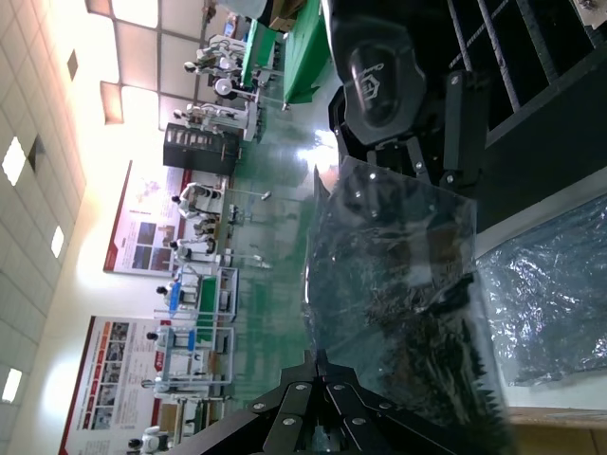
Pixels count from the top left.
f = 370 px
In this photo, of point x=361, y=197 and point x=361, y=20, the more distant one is point x=361, y=20.
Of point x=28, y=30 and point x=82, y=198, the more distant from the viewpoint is point x=82, y=198.
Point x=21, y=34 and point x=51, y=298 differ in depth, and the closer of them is point x=21, y=34.
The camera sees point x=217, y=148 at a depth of 7.3 m.
